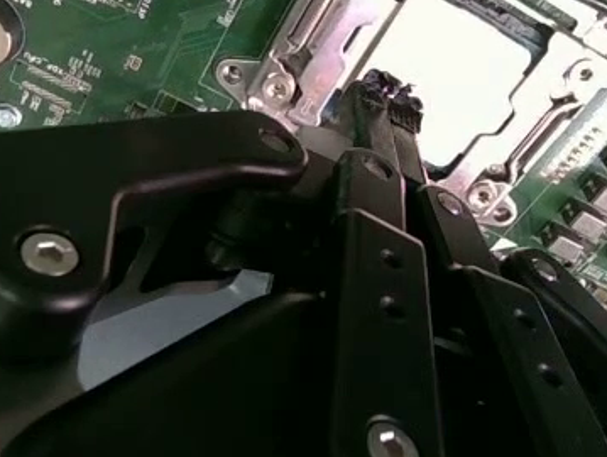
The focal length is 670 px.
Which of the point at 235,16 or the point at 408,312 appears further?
the point at 235,16

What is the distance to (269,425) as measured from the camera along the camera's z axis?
0.236 ft

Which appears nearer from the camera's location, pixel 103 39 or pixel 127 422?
pixel 127 422

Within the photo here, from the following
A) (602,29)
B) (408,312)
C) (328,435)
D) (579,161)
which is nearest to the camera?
(328,435)

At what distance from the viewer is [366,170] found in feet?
0.392

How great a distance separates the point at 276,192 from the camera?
0.363 feet

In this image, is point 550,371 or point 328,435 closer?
point 328,435

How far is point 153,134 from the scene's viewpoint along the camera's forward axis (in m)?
0.098

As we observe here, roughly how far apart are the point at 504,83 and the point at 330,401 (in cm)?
13.2

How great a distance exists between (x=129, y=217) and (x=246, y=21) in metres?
0.104

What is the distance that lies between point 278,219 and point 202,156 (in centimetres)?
1.9

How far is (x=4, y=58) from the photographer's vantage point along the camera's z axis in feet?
0.595

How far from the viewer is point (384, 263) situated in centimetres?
9.2

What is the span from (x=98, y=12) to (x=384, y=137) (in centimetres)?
9.1

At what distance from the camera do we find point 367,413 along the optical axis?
0.068 metres

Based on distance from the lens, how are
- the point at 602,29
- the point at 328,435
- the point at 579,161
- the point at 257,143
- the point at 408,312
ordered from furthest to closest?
the point at 579,161
the point at 602,29
the point at 257,143
the point at 408,312
the point at 328,435

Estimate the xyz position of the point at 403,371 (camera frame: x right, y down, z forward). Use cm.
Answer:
(1.1, 1.6, 7.5)

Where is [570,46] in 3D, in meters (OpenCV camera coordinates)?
(0.070, -0.048, 0.169)

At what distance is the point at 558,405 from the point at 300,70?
0.398 feet

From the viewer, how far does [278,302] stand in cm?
8.8

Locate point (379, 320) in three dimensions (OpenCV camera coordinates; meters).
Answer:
(0.009, 0.011, 0.081)

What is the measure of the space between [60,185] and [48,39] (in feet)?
0.396

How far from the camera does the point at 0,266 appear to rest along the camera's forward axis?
0.224 feet
